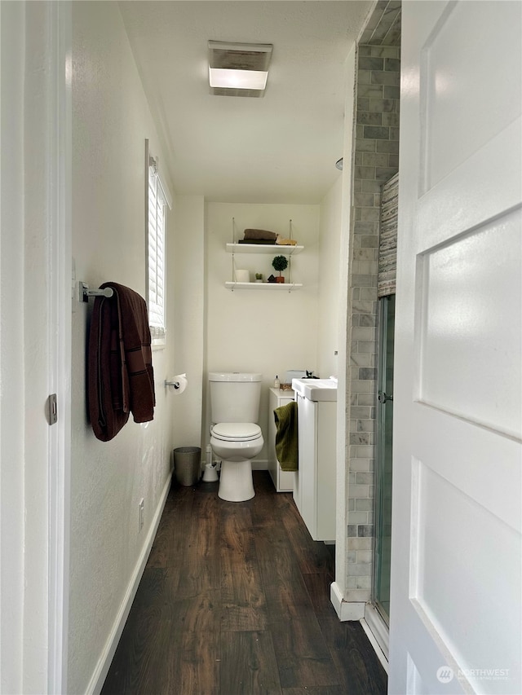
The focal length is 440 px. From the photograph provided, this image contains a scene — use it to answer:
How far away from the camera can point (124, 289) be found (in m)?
1.34

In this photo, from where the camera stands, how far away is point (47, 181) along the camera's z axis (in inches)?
36.7

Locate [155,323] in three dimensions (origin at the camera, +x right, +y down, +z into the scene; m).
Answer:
(-0.64, -0.14, 2.66)

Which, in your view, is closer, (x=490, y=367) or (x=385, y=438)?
(x=490, y=367)

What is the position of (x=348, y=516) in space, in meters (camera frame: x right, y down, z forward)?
(0.36, 0.70, 1.81)

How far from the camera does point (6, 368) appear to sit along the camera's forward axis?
0.87 meters

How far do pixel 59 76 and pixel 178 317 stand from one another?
2735mm

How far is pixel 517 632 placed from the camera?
0.54m

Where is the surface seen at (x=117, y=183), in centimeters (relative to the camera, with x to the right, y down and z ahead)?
(-53, -61, 163)

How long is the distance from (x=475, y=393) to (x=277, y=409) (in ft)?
7.51

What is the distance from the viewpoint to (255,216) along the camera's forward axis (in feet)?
12.4

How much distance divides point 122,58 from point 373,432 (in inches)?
69.6

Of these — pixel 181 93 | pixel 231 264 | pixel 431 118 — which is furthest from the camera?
pixel 231 264

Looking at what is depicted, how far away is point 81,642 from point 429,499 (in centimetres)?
106

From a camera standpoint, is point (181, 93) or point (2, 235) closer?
point (2, 235)

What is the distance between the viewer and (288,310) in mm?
3828

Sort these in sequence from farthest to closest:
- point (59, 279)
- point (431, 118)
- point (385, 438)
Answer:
point (385, 438) > point (59, 279) > point (431, 118)

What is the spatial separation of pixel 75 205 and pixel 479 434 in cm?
107

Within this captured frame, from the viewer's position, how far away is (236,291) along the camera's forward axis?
3.80m

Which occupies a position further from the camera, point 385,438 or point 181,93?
point 181,93

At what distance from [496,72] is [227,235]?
3.31 meters

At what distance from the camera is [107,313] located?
4.27 feet

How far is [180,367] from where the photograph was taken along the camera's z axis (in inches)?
145
